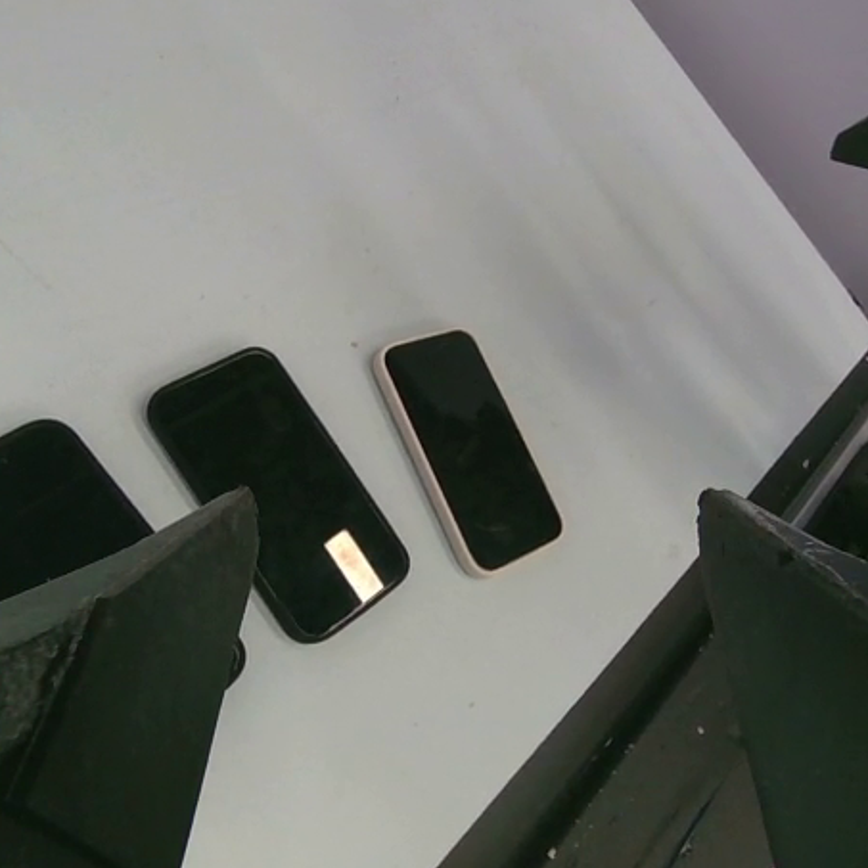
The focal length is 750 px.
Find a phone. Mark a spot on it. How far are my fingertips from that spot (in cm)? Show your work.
Where the fingertips would meet: at (474, 508), depth: about 14.9 cm
Phone: at (487, 491), depth: about 44.5 cm
Ahead = object depth - fingertip depth = 44.5 - 14.9 = 29.6 cm
Right of the fingertips: about 0.4 cm
Down from the fingertips: about 2.5 cm
Straight-line distance = sqrt(ahead^2 + right^2 + down^2) = sqrt(29.6^2 + 0.4^2 + 2.5^2) = 29.7 cm
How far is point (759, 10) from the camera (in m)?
0.766
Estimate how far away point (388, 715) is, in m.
0.378
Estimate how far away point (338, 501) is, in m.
0.397
